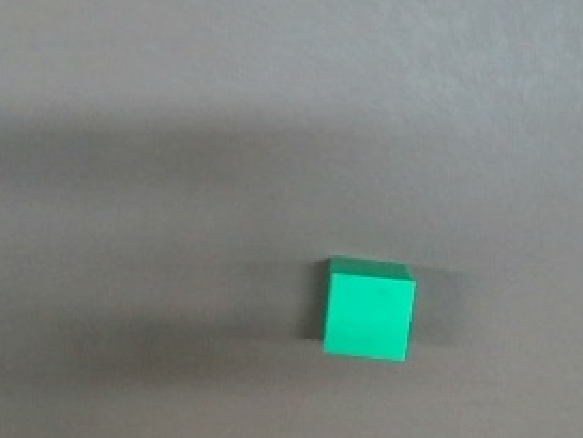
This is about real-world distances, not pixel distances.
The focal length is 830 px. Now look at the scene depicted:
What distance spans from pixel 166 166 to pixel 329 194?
0.073 m

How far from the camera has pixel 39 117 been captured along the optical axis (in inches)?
14.48

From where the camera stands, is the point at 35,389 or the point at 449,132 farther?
the point at 35,389

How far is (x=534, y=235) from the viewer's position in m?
0.366

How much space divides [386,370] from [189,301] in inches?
3.77

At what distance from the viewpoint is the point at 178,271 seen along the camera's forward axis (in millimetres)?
376

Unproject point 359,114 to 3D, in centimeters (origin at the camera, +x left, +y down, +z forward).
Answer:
(-3.0, -4.5, 36.2)

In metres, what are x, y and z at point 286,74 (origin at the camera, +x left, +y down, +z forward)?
(0.002, -0.062, 0.360)

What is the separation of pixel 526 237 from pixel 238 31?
155 mm

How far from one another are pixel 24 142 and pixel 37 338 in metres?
0.089

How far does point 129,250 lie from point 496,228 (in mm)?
164

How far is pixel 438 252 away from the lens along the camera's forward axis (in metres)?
0.370

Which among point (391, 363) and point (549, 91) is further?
point (391, 363)

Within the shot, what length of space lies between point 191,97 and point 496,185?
13.8cm

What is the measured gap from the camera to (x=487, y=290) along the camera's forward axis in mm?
371

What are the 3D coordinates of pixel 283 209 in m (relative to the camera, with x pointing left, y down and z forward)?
(0.003, -0.004, 0.370)

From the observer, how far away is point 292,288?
37.5 centimetres

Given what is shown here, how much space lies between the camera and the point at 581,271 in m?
0.368

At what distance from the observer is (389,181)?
36.6 cm

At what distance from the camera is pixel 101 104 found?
366 mm
